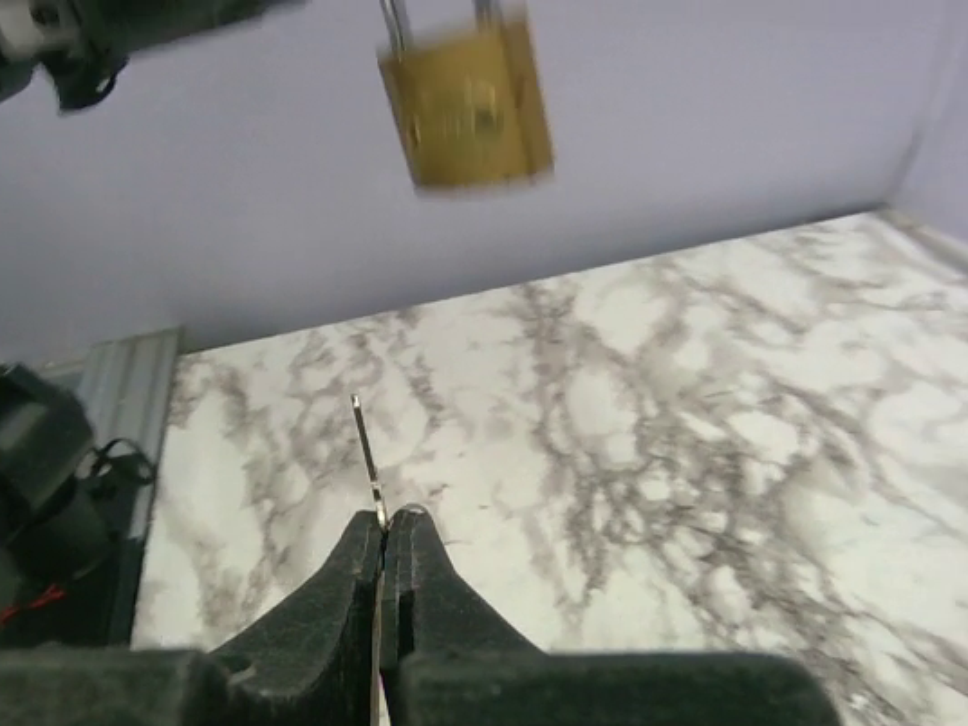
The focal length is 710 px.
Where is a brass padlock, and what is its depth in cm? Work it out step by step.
Position in the image: (463, 89)
Opposite edges: (390, 102), (536, 73)
Apparent size = √((536 - 390)² + (102 - 73)²) = 149 px
Real size ≈ 2.6 cm
Distance from the camera = focal length · real size / apparent size = 710 · 2.6 / 149 = 12.4 cm
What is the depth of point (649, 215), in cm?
70.8
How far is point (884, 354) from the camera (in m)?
0.549
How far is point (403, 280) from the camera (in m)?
0.715
